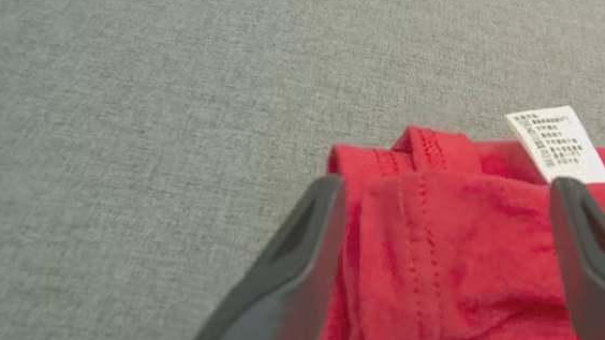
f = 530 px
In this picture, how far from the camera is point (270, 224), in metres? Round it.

I'd estimate 0.16 m.

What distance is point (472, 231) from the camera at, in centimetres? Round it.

14 cm, roughly.

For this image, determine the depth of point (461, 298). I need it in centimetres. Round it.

Depth: 13 cm.

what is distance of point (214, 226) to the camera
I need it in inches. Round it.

I'd estimate 6 in.

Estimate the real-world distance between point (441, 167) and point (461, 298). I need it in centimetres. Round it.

About 4 cm.

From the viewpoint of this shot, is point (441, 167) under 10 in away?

yes

